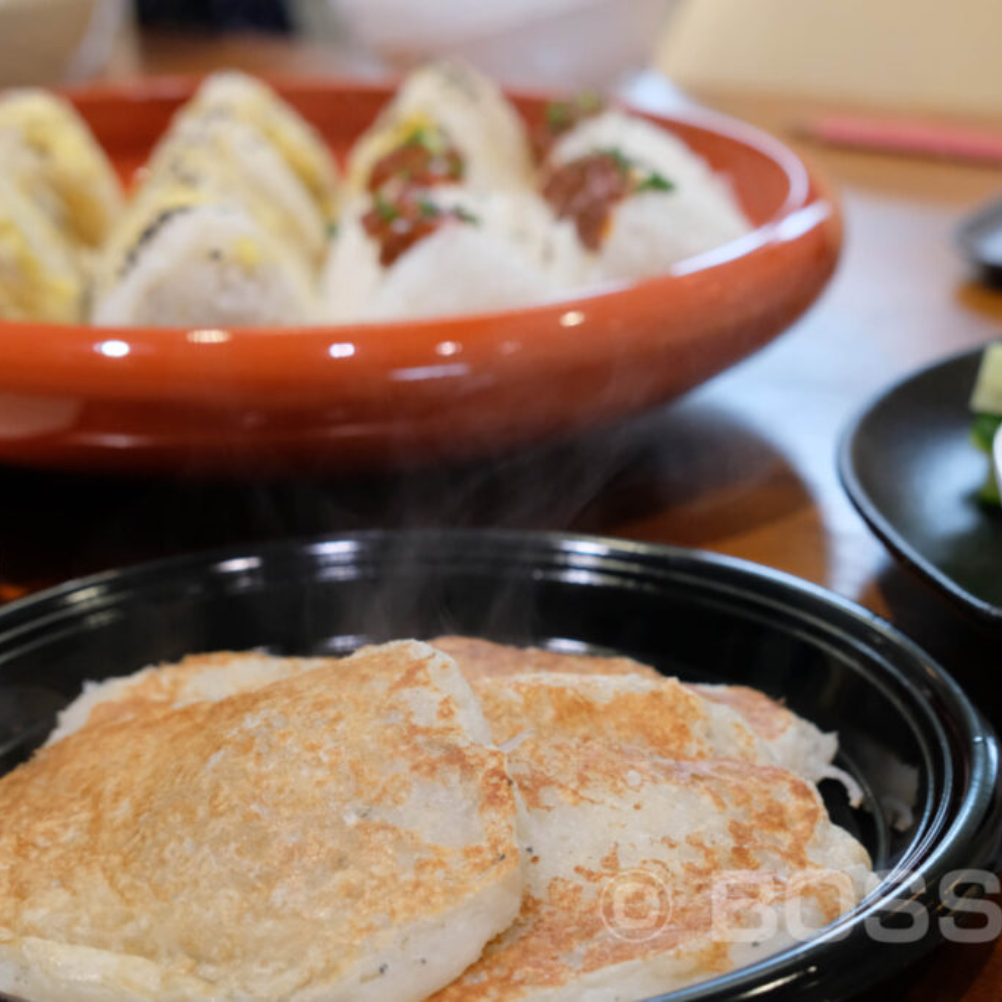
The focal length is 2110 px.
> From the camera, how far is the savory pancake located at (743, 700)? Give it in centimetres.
47.1 cm
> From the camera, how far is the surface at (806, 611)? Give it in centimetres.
48.3 cm
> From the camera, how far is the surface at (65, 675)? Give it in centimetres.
48.8 cm
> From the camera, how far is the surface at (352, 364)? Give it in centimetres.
53.9 cm
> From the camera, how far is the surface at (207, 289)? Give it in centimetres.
59.7 cm
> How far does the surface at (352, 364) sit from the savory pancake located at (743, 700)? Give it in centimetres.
14.2 cm
